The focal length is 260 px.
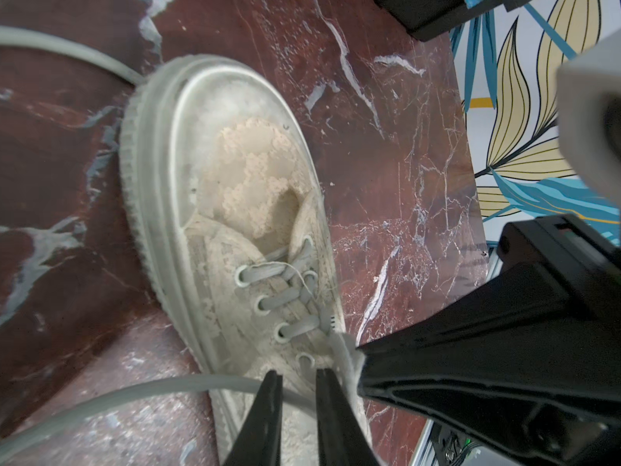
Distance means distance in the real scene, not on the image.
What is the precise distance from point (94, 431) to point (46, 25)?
16.2cm

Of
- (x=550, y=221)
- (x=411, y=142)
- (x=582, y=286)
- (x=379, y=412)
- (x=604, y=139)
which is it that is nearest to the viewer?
(x=604, y=139)

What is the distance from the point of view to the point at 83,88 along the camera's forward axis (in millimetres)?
110

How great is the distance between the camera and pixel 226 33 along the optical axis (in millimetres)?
158

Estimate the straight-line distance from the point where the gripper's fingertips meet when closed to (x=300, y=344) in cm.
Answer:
2.3

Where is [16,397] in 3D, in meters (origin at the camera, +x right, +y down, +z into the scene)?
(-0.112, 0.058, 0.094)

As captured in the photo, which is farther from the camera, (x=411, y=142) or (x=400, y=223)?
(x=411, y=142)

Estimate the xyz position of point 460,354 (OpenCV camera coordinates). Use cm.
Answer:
(5.2, 4.0, 9.4)

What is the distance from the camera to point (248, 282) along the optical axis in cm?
11.0

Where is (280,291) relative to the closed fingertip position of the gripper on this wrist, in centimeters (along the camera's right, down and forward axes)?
(-1.0, -2.6, 2.3)

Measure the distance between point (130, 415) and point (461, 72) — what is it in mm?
631

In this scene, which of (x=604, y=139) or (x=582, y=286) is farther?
(x=582, y=286)

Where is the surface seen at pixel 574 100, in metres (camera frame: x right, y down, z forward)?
(0.066, -0.031, 0.068)

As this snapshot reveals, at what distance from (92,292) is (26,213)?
0.124 ft

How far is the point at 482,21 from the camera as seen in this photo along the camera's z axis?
17.57 inches

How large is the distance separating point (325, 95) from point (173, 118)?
159mm

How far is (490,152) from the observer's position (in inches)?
20.42

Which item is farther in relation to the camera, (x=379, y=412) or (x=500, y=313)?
(x=379, y=412)

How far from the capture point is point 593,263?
0.328ft

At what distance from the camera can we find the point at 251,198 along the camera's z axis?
0.130 m

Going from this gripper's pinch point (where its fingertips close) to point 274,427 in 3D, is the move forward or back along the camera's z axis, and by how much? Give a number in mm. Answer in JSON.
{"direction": "back", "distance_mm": 25}

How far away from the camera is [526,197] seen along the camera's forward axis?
51.4 centimetres

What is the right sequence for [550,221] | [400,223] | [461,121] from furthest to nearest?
1. [461,121]
2. [400,223]
3. [550,221]

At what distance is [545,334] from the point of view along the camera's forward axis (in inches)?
3.42

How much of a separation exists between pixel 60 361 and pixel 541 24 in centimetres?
64.1

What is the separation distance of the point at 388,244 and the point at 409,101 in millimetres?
172

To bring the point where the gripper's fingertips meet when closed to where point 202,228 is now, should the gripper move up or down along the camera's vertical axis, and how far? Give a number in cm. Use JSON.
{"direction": "up", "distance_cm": 5.2}
